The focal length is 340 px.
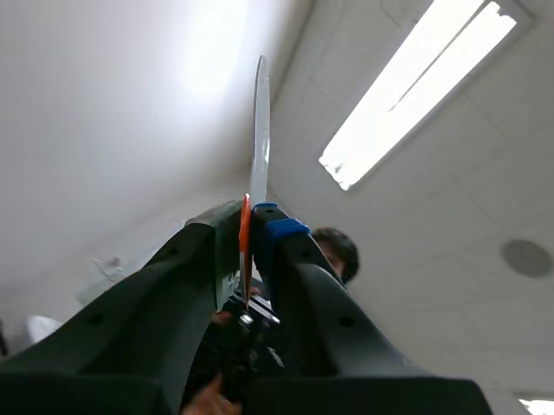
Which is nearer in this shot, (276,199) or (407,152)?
(407,152)

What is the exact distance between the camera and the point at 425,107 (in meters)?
1.41

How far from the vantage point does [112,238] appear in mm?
2307

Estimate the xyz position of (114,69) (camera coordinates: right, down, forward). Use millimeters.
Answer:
(-591, -480, 1180)

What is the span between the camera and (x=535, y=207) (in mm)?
1303

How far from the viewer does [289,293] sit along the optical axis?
0.292 feet

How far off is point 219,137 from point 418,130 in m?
1.16

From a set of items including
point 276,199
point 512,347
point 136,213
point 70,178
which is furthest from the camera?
point 276,199

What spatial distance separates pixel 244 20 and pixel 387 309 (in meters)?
2.05

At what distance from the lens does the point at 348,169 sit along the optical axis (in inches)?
77.12

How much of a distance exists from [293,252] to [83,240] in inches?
91.87

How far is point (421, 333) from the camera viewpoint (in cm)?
227.3

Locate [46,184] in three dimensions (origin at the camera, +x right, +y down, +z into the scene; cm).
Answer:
(-102.3, -9.1, 144.9)

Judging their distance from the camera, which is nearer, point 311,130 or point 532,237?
point 532,237

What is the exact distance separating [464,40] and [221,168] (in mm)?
1754

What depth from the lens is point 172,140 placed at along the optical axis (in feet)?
5.88

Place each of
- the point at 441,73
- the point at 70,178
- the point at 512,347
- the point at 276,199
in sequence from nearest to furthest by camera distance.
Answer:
the point at 441,73, the point at 70,178, the point at 512,347, the point at 276,199

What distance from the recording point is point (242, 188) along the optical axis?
2.75 m

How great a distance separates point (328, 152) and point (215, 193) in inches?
41.49

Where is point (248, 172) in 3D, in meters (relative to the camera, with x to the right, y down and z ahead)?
(-0.278, -0.274, 2.810)

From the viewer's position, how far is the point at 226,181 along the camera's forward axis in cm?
272.3

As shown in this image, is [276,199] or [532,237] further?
[276,199]

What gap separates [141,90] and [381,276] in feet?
5.93
